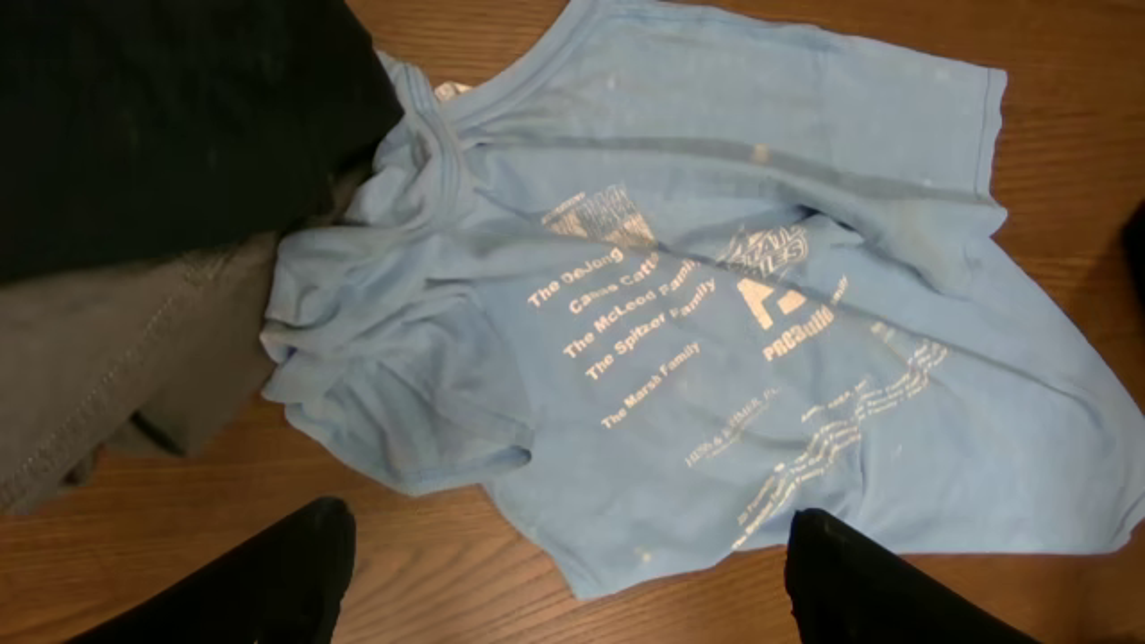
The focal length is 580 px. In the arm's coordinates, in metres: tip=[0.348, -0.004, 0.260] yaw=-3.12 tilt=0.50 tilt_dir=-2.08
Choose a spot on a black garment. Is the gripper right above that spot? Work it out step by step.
Black garment: at (188, 106)
Where the gripper would land: (454, 365)
Offset right in the picture ≈ -0.099 m
Offset up in the picture ≈ 0.103 m
Picture right, in the arm's axes = (cos(yaw), sin(yaw)) = (cos(-3.12), sin(-3.12)) = (-1.000, -0.022)
Picture up, in the arm's axes = (-sin(yaw), cos(yaw)) = (0.022, -1.000)
Move = offset right · picture right + offset up · picture up = -0.099 · (-1.000, -0.022) + 0.103 · (0.022, -1.000) = (0.101, -0.101) m
Goal = tip + move = (0.348, -0.004) + (0.101, -0.101) = (0.449, -0.105) m
Length of the move = √(0.101² + (-0.101)²) = 0.143 m
Lined up (within 0.02 m)? 0.143 ≥ 0.02, so no
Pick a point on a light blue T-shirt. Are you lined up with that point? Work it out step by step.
Light blue T-shirt: at (662, 312)
Where the gripper would land: (454, 365)
Offset right in the picture ≈ 0.137 m
Offset up in the picture ≈ 0.033 m
Picture right, in the arm's axes = (cos(yaw), sin(yaw)) = (cos(-3.12), sin(-3.12)) = (-1.000, -0.022)
Picture up, in the arm's axes = (-sin(yaw), cos(yaw)) = (0.022, -1.000)
Move = offset right · picture right + offset up · picture up = 0.137 · (-1.000, -0.022) + 0.033 · (0.022, -1.000) = (-0.136, -0.036) m
Goal = tip + move = (0.348, -0.004) + (-0.136, -0.036) = (0.212, -0.040) m
Length of the move = √((-0.136)² + (-0.036)²) = 0.141 m
Lined up (within 0.02 m)? 0.141 ≥ 0.02, so no
